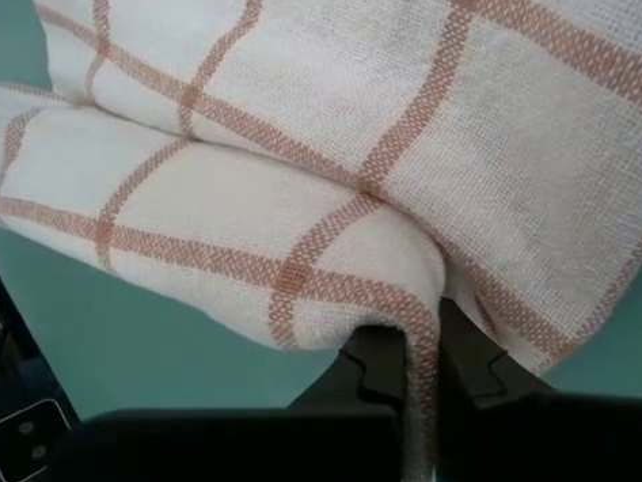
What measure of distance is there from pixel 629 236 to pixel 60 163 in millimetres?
181

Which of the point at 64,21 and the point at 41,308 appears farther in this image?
the point at 41,308

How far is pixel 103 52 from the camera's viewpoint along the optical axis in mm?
167

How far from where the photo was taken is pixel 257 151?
0.140 metres

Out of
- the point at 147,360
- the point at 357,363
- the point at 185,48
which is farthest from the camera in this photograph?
the point at 147,360

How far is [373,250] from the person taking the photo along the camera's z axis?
10.2cm

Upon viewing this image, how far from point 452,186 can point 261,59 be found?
2.81 inches

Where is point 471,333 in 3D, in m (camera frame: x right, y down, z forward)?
(0.029, 0.018, 0.081)

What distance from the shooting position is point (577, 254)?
0.100 m

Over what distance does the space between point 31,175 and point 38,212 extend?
0.050 feet

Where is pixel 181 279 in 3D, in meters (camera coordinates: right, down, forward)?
(-0.039, 0.011, 0.129)

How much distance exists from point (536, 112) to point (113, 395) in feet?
1.000

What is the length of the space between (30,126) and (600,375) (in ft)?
0.705

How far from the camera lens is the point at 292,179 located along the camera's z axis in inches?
5.08

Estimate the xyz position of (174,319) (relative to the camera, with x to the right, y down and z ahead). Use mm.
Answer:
(-75, 41, 235)

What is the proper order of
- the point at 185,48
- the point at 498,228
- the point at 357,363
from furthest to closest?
1. the point at 185,48
2. the point at 498,228
3. the point at 357,363

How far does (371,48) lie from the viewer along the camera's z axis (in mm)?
120

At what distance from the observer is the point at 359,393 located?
0.061m

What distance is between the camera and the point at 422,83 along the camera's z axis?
11.3 centimetres

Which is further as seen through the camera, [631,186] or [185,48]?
[185,48]

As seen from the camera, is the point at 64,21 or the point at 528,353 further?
the point at 64,21

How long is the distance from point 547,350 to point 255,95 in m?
0.110

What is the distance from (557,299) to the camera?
10.3 centimetres
